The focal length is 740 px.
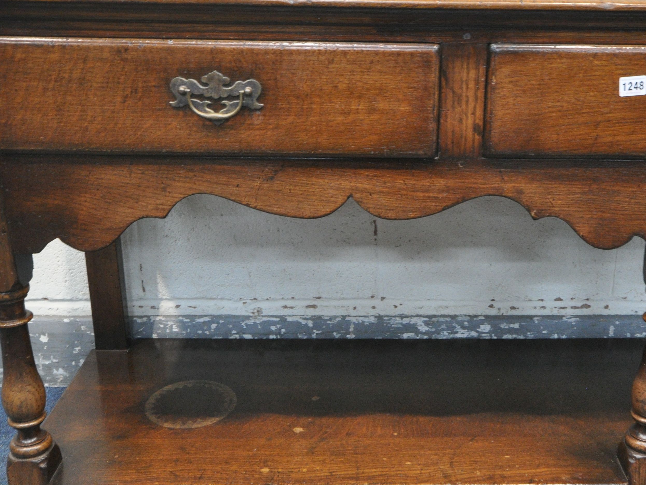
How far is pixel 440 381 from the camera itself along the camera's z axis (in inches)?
59.3

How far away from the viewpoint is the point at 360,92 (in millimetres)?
992

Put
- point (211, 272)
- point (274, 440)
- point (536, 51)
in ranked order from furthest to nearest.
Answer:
point (211, 272)
point (274, 440)
point (536, 51)

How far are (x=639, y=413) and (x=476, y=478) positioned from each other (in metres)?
0.29

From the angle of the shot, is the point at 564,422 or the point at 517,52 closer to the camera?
the point at 517,52

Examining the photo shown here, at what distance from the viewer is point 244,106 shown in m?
1.01

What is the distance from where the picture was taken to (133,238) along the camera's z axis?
5.60 feet

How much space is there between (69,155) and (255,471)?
59 centimetres

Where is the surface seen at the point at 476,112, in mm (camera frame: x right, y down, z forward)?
(210, -179, 989)

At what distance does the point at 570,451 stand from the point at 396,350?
495 mm

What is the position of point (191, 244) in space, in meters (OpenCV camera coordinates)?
(-0.29, 0.00, 1.71)

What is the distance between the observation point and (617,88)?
0.95 m

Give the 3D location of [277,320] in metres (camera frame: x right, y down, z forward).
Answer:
(-0.10, 0.18, 1.75)

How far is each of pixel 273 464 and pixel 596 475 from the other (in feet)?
1.78

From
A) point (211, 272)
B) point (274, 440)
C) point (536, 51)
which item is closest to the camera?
point (536, 51)

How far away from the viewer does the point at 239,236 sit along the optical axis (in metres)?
1.70

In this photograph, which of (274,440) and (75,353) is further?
(75,353)

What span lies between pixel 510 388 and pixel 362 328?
41cm

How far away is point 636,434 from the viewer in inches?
45.9

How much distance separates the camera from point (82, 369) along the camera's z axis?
5.34 ft

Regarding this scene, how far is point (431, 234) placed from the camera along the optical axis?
1.66 meters

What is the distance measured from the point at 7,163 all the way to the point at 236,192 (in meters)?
0.32

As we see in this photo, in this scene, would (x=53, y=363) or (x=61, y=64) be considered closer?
(x=61, y=64)
